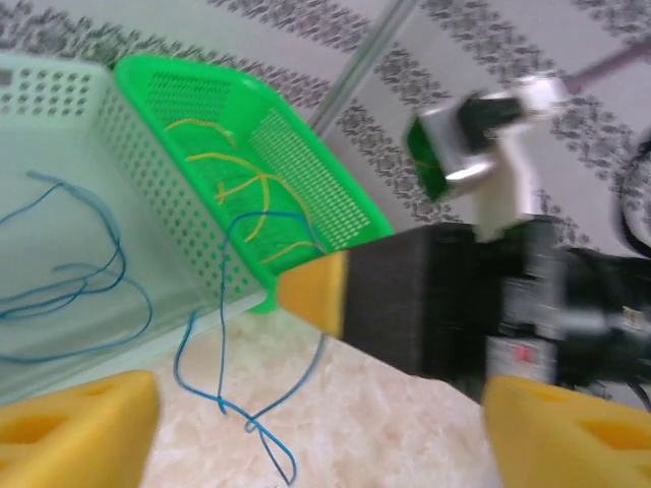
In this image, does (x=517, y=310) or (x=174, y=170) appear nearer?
(x=517, y=310)

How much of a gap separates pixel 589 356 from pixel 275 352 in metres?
0.340

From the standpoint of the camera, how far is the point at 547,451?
70 millimetres

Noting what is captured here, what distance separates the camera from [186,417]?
34.9cm

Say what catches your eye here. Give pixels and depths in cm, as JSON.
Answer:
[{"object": "table", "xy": [407, 437], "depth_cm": 47.5}, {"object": "bright green basket", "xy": [305, 174], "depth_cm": 61.3}]

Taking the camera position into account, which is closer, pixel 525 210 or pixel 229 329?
pixel 525 210

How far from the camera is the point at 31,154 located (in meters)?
0.421

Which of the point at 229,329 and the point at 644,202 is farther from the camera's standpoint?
the point at 644,202

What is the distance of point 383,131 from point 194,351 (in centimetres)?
57.9

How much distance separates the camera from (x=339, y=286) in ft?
0.515

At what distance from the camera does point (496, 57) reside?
0.644m

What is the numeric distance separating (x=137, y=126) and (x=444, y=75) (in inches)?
20.75

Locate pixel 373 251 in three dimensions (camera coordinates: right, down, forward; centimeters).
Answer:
(2.2, 0.2, 15.7)

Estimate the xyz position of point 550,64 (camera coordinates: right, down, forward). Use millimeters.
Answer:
(351, -277, 599)

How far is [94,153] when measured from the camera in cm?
47.0

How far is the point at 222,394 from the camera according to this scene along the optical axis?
38.0 centimetres

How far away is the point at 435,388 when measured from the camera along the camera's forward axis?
1.834 ft

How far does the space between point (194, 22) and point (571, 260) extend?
55.7 cm
